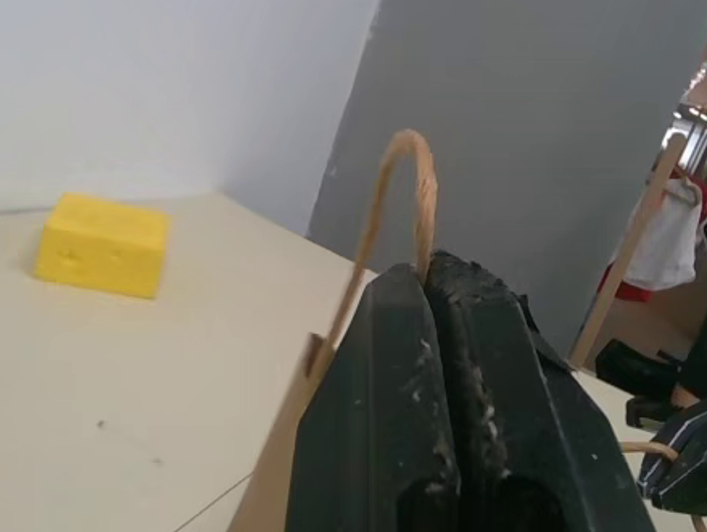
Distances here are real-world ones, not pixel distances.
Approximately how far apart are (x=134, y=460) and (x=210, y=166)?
503mm

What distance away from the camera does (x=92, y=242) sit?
50.2 centimetres

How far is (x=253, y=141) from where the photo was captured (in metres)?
0.845

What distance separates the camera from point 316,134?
3.095 ft

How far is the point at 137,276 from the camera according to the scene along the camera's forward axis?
1.720 feet

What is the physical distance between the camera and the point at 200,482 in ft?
1.205

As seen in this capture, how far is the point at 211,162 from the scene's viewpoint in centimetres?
80.6

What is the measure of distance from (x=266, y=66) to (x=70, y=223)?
0.389 meters

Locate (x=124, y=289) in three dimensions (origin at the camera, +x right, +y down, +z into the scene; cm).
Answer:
(-18.6, 1.8, 52.6)

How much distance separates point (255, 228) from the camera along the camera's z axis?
78.1 cm

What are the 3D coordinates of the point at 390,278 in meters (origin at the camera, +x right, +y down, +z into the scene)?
(0.005, 0.001, 0.084)

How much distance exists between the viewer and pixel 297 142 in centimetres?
91.8

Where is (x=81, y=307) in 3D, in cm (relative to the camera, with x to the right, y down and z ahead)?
(-20.7, 3.1, 49.2)

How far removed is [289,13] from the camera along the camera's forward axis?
2.593ft
